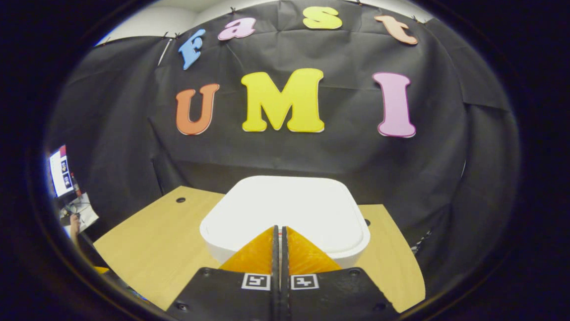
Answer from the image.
[INFO] depth to the white lid at pixel <310, 204>: 24 cm
[INFO] camera range to the point at <321, 128>: 60 cm
[INFO] the point at <197, 194> distance from lens: 76 cm
[INFO] farther target (the point at <290, 83>, the point at <274, 248>): the point at <290, 83>
[INFO] distance between the white lid at pixel <310, 204> and the point at <321, 128>: 43 cm
